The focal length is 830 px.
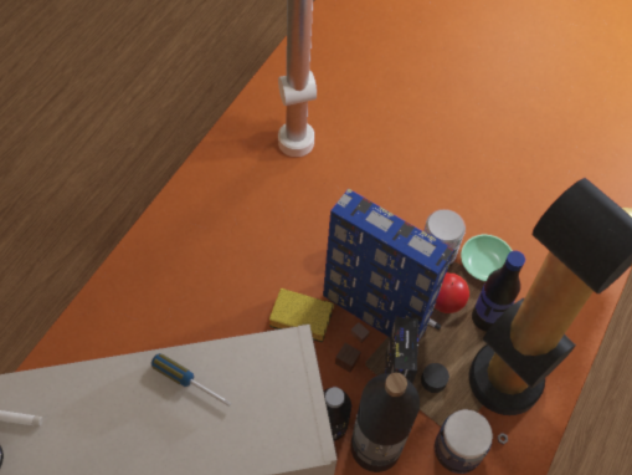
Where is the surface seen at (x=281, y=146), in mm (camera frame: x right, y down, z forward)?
(-73, -192, 1748)

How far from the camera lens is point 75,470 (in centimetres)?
110.5

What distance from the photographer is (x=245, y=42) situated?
278.9 cm

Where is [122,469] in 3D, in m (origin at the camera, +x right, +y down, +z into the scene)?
(-0.255, 0.305, 1.108)

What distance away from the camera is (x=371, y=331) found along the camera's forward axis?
1.563 metres

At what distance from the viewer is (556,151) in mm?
1788

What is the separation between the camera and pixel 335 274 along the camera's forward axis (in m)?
1.489

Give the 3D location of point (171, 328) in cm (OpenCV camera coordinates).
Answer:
(-26.7, 16.9, 155.2)

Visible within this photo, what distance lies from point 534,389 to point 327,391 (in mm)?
377

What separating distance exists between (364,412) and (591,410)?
115.7 centimetres

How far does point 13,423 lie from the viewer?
113.3 cm

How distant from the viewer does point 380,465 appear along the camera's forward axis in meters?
1.396

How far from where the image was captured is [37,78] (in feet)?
8.797

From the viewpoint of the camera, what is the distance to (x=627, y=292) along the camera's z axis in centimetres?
236.2
